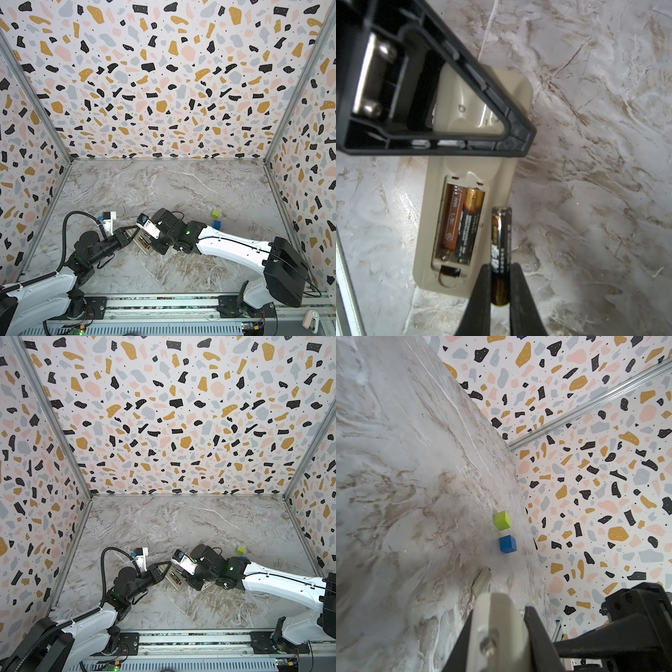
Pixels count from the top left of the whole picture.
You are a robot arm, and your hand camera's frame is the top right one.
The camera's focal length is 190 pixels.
Input: What distance is there between the remote control located at x=425, y=232 and the spot at pixel x=412, y=189 (centimetres)? Answer in JSON.
Output: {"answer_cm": 13.7}
Input: What distance is there between the held battery located at x=500, y=229 and the spot at pixel x=610, y=83 (centimetres)? Answer in JSON.
Output: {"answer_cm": 28.0}
Input: What distance is there between the spot at pixel x=659, y=115 and the spot at pixel x=587, y=303 (centimetres)? Answer in JSON.
Output: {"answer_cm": 24.8}
Input: What distance is there between the spot at pixel x=371, y=112 and the spot at pixel x=375, y=27 (centimetres)? Answer in JSON.
Output: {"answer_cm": 2.7}
Input: Farther one, the held battery located at x=500, y=229 or the remote control located at x=425, y=232? Answer in JSON.
Output: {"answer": "remote control"}
Input: Estimate the distance from the camera to the spot at pixel x=371, y=112. (in centimetres) Answer in JSON.
Output: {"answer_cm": 7.2}
